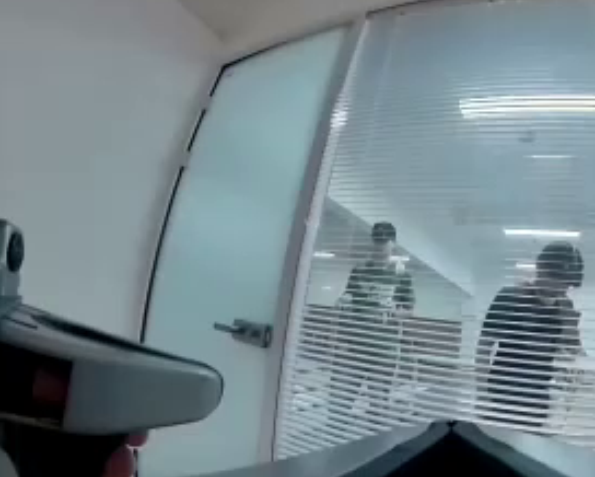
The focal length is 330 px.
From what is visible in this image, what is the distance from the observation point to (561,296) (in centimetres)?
55.3

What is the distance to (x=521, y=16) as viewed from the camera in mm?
828

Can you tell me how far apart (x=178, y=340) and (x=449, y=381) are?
44.44 inches

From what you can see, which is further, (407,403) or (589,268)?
(407,403)

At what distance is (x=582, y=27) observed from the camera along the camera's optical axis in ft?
2.212

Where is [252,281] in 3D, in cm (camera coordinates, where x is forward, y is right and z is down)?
(120.3, -15.6, 14.4)

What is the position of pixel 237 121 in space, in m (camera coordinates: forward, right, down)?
(1.611, -0.298, -0.537)

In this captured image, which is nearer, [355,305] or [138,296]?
[355,305]

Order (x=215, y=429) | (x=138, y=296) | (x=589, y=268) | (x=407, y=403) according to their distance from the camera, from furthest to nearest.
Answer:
(x=138, y=296) > (x=215, y=429) > (x=407, y=403) > (x=589, y=268)

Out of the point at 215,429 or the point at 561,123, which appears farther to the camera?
the point at 215,429

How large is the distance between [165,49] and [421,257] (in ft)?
5.886

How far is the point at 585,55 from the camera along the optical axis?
2.131 ft

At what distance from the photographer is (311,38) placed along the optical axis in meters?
1.490

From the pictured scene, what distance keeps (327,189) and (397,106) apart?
0.357 m

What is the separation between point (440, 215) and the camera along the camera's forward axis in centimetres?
81.0

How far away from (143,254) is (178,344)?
1.794ft

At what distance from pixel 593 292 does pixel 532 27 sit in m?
0.893

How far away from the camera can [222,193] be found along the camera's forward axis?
4.887 ft

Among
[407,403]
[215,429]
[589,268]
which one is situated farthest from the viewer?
[215,429]

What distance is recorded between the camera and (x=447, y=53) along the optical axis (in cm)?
96.8

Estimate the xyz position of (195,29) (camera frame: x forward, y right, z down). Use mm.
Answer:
(1872, -659, -1167)

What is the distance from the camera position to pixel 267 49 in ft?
5.594

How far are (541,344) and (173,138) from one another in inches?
74.81
